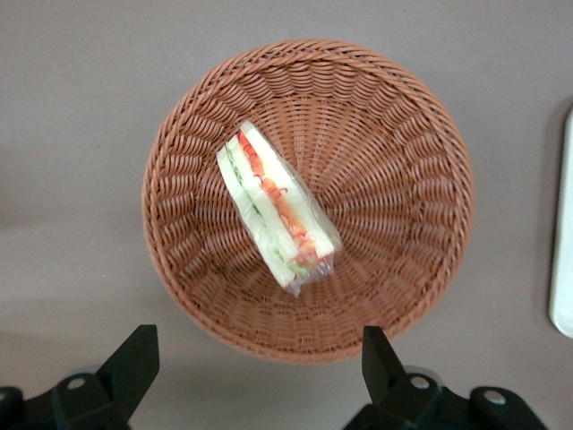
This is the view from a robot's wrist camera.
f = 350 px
Input: How far is the basket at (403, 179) from the fingertips, broken down into sideways, up-down and forward-back? Round it.
Output: right: 12cm, up: 6cm, forward: 19cm
Input: Along the gripper's forward direction, how far do the fingertips have left to the sandwich? Round it.
Output: ~10cm
Input: The sandwich: lateral and vertical shift needed to align the TCP? Round it.
Output: right: 1cm, up: 4cm
